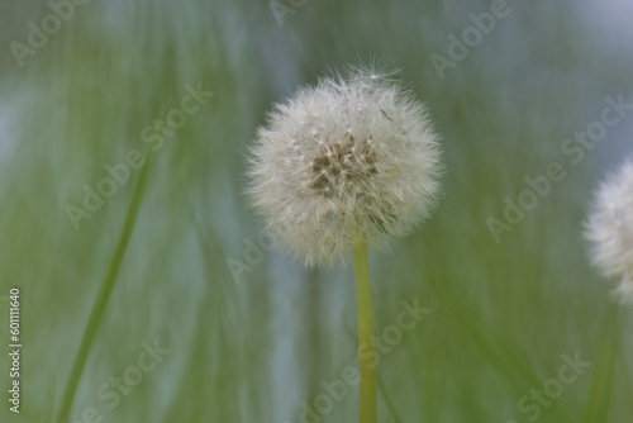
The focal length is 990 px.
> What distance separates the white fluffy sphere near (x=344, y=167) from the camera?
21.5cm
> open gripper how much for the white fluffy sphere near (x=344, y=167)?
4.3cm
